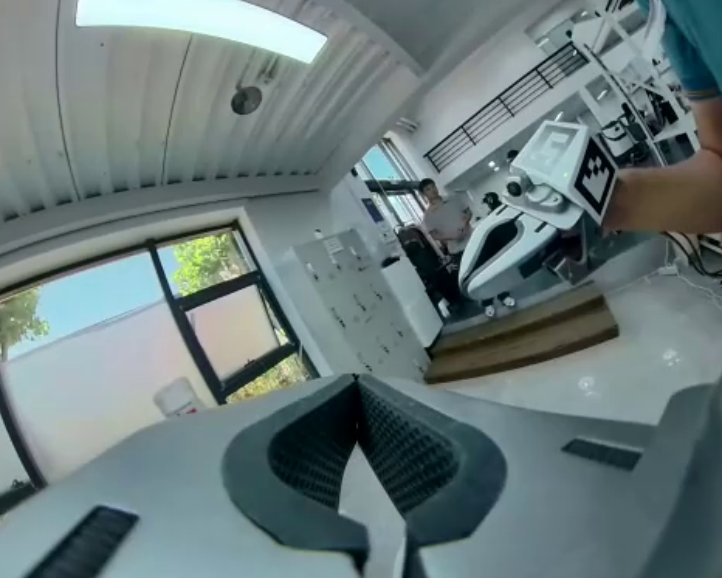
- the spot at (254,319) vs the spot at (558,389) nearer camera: The spot at (558,389)
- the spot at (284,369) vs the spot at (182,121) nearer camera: The spot at (182,121)
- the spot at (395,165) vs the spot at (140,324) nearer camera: The spot at (140,324)
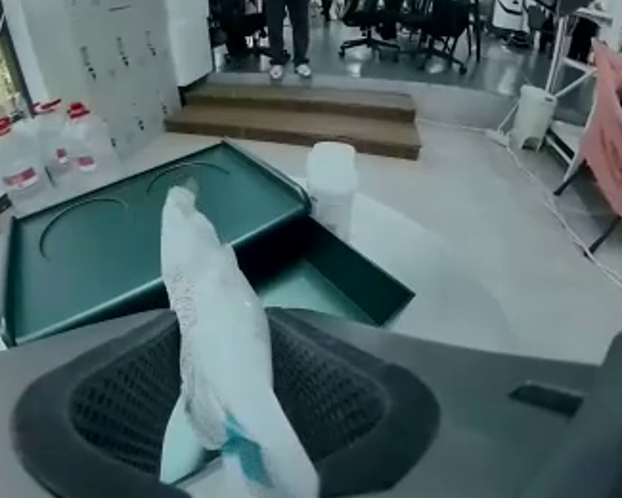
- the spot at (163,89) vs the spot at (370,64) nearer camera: The spot at (163,89)
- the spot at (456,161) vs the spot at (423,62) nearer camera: The spot at (456,161)
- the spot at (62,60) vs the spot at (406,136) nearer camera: The spot at (62,60)
